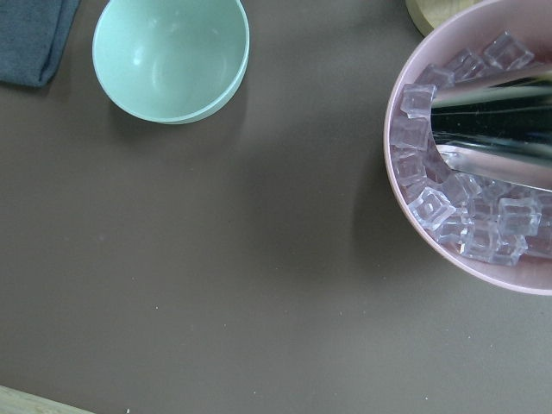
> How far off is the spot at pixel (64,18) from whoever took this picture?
401 mm
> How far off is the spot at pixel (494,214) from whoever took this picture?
291 mm
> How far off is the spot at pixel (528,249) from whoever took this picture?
289 mm
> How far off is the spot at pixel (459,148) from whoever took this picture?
275 mm
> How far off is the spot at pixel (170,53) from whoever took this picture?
380 mm
